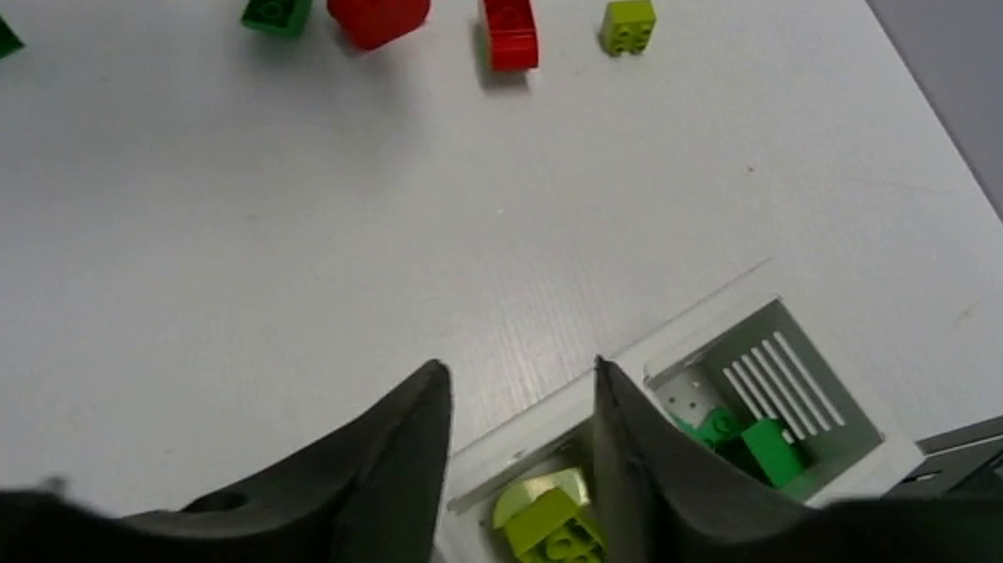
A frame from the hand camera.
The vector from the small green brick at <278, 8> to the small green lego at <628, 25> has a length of 23.9 centimetres.
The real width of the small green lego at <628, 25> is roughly 3.5 centimetres.
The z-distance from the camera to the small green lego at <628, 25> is 48.9 centimetres.
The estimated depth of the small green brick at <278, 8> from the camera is 46.6 centimetres.
